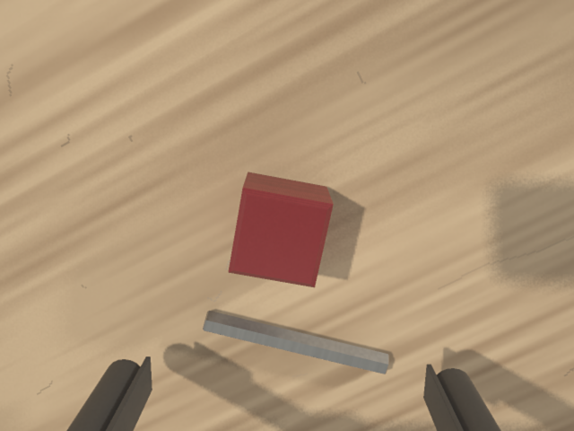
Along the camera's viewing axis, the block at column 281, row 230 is 12 cm out.
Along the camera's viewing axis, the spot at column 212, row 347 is 15 cm out.
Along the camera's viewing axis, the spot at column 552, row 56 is 13 cm out.
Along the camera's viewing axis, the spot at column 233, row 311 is 15 cm out.
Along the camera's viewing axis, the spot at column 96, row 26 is 12 cm out.
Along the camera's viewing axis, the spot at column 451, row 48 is 13 cm out.
